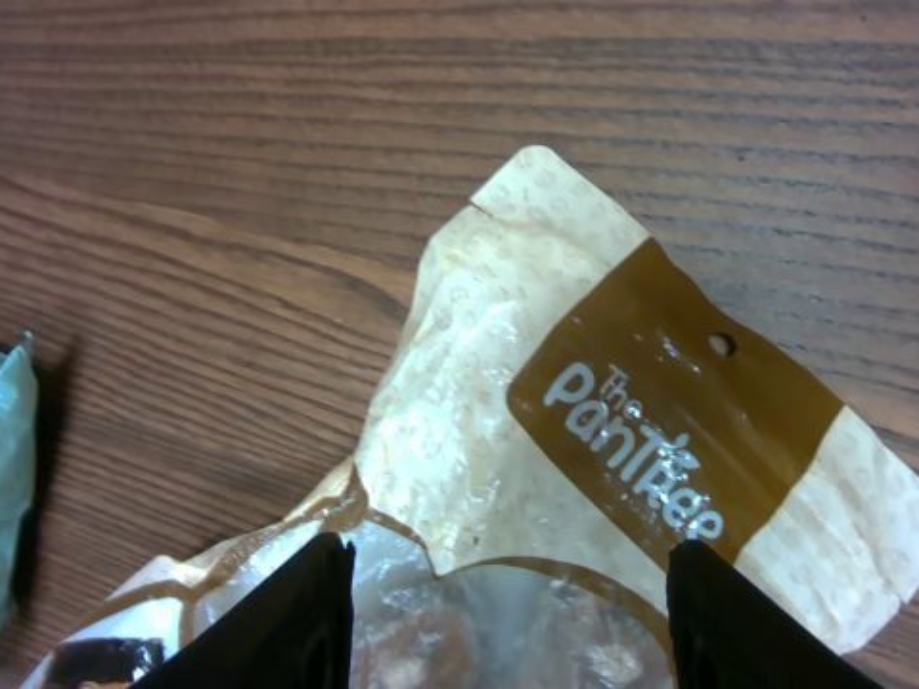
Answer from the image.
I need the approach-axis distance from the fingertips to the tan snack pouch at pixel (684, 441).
5 cm

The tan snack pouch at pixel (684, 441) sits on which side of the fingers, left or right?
right

